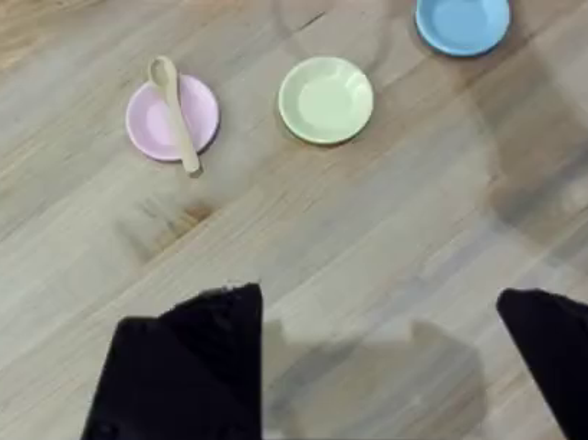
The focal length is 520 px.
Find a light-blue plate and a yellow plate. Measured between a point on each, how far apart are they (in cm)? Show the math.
Light-blue plate: at (462, 23), depth ≈ 45.3 cm
Yellow plate: at (327, 99), depth ≈ 44.7 cm
Offset across the image ≈ 13.6 cm
Depth offset = 45.3 − 44.7 = 0.6 cm
Distance = √(offset across the image² + depth offset²) = √(13.6² + 0.6²) = 13.6 cm
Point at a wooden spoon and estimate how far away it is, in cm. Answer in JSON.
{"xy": [173, 111], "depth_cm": 44.9}
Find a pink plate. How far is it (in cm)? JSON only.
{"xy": [150, 128], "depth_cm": 44.9}
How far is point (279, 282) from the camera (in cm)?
41.9
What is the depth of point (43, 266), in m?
0.43
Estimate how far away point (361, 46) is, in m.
0.46
